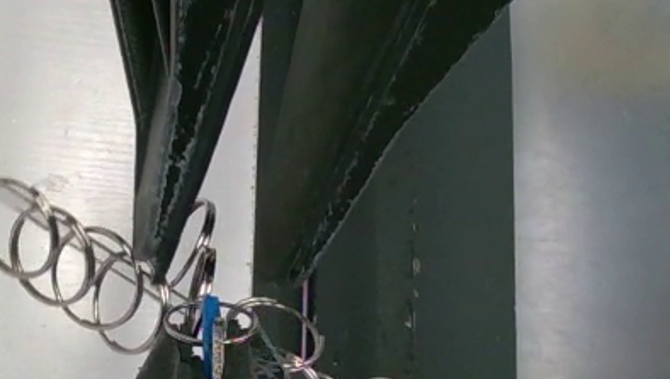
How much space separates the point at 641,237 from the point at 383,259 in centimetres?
18.1

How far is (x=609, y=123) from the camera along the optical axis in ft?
1.71

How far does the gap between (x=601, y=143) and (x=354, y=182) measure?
0.41m

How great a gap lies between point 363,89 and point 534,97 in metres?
0.40

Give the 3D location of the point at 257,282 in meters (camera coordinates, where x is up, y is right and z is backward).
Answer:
(-0.054, -0.045, -0.419)

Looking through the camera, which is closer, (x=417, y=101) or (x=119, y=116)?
(x=417, y=101)

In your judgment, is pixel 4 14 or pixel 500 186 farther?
pixel 500 186

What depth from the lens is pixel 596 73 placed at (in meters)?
0.53

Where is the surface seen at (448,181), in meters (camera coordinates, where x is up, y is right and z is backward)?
(0.004, 0.068, -0.473)

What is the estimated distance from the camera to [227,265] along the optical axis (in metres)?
0.42

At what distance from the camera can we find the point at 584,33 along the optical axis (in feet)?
1.75

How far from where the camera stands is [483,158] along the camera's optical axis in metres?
0.48

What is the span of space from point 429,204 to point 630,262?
0.14 metres

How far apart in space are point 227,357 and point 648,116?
0.48 meters

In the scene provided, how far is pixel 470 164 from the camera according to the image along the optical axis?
18.94 inches

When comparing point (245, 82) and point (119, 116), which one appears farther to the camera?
point (245, 82)

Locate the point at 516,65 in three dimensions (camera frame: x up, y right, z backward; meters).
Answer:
(0.080, 0.115, -0.510)

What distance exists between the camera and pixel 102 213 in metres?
0.40

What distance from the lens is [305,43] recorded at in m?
0.16

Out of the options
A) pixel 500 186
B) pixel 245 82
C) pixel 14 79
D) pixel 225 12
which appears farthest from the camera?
pixel 500 186

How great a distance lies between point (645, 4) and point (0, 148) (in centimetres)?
44.1

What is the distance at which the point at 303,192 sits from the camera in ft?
0.47

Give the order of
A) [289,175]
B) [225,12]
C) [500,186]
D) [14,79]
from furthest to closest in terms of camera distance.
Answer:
[500,186] → [14,79] → [289,175] → [225,12]
